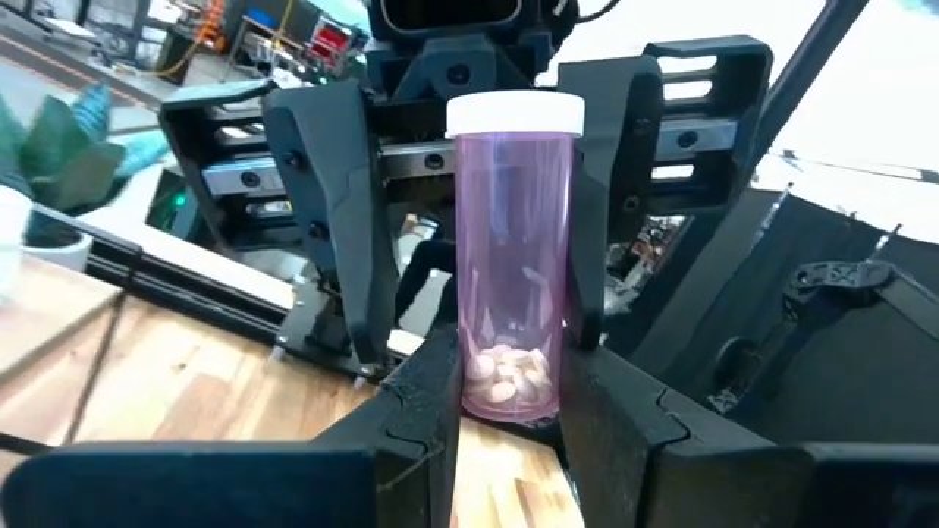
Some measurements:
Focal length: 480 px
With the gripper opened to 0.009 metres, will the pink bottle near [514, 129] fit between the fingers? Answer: no
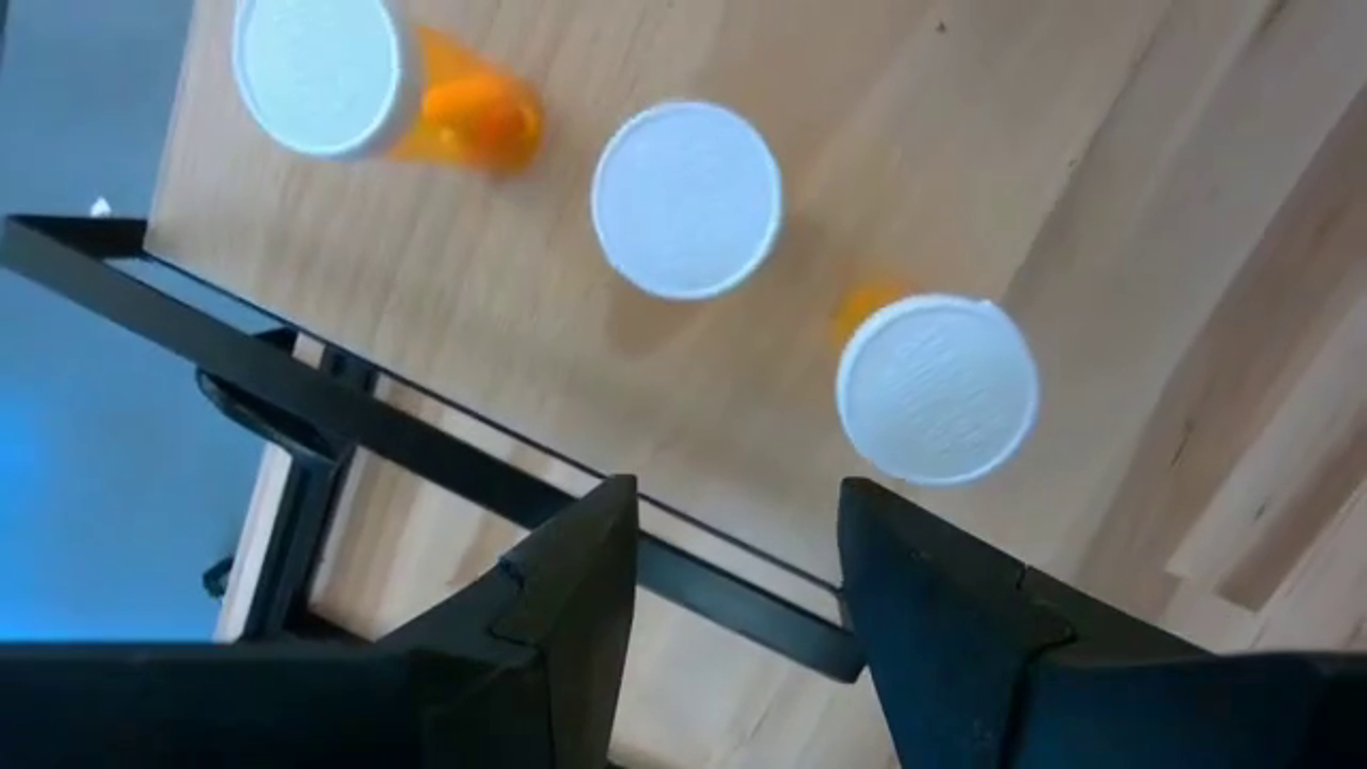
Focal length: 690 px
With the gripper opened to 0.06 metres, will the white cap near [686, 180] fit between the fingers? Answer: yes
